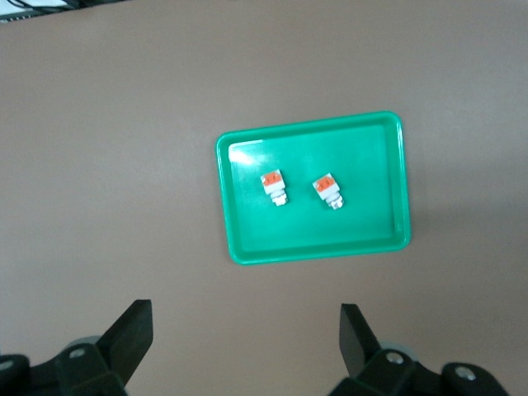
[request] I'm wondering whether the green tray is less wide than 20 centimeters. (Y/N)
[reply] N
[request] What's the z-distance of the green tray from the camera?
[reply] 59.5 centimeters
